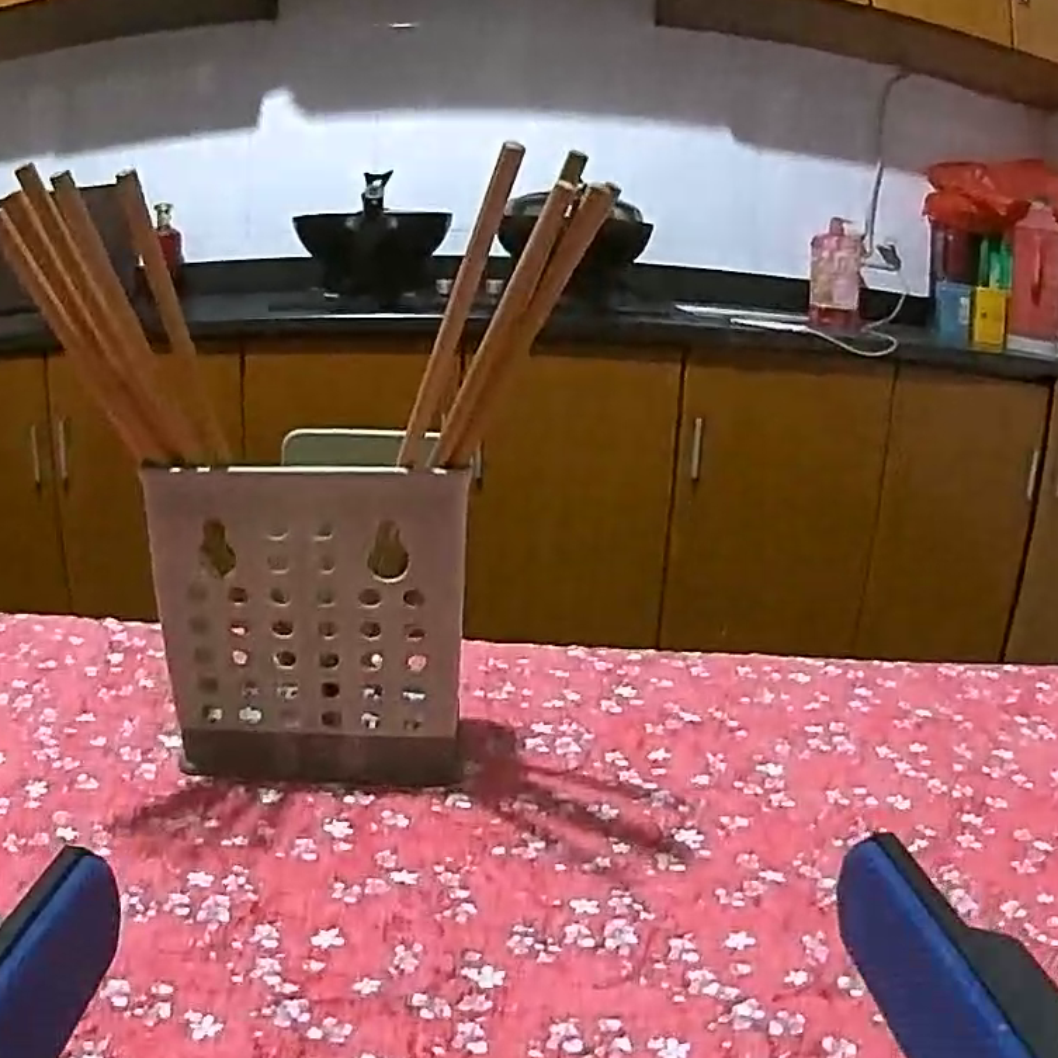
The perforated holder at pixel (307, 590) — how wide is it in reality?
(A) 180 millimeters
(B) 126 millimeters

B

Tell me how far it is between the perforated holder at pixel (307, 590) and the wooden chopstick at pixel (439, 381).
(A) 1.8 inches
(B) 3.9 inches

B

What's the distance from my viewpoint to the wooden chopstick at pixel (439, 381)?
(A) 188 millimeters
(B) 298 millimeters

B

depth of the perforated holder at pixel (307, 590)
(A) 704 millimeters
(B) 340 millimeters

B

